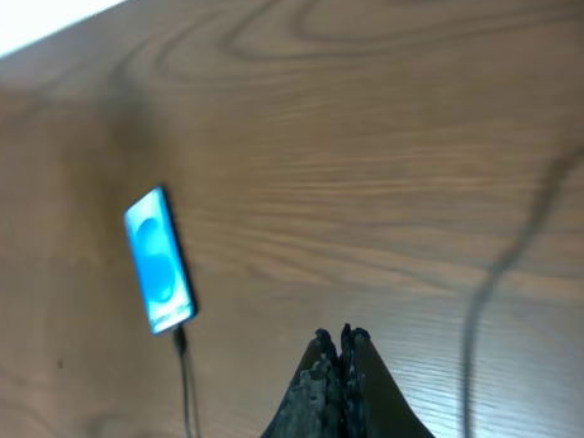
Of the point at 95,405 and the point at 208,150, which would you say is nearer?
the point at 208,150

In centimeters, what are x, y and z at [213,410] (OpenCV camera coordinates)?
(-8.1, 20.0, 43.4)

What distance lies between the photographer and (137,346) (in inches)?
20.12

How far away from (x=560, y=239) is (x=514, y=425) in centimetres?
13.2

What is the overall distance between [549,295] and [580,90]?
0.453 feet

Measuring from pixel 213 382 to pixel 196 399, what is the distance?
3.2 centimetres

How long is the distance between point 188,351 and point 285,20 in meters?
0.359

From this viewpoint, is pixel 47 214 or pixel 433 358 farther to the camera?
pixel 47 214

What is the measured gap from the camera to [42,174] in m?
0.664

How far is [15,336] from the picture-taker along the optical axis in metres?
0.690

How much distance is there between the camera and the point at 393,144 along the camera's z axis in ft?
1.082

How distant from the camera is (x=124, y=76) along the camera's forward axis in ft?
1.805

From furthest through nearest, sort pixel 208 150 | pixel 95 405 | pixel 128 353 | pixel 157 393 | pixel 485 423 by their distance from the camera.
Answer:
1. pixel 95 405
2. pixel 128 353
3. pixel 157 393
4. pixel 208 150
5. pixel 485 423

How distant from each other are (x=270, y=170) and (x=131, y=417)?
0.354 metres

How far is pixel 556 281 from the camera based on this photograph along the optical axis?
258mm

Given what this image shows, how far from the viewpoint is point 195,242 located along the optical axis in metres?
0.460

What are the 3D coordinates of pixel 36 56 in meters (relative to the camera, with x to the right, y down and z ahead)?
(-0.408, -0.262, 0.692)

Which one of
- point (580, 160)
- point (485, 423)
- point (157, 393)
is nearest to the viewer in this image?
point (580, 160)

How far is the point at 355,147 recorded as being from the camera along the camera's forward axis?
1.149 ft

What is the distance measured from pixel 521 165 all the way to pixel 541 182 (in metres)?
0.018

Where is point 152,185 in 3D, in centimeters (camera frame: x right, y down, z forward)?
(-16.5, -4.0, 50.6)

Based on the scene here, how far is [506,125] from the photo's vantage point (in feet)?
0.920

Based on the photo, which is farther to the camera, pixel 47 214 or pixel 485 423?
pixel 47 214
